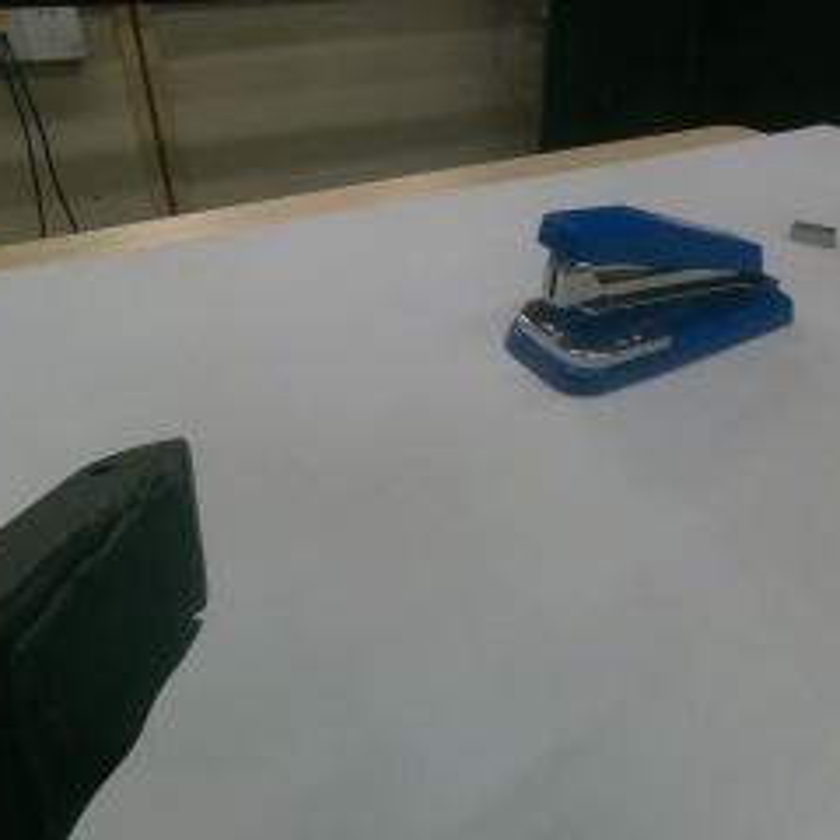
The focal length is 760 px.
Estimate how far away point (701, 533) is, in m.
0.24
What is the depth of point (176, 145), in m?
1.41
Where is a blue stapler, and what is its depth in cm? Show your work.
Pixel: (659, 292)
Opposite edges: (634, 381), (675, 221)
Apparent span = √((675 - 634)² + (381 - 221)²) = 165 px
Physical span ≈ 6.6 cm
Depth = focal length · physical span / apparent span = 760 · 6.6 / 165 = 30.4 cm
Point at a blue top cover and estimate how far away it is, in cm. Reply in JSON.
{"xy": [614, 236], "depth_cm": 28.6}
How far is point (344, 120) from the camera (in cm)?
158.8
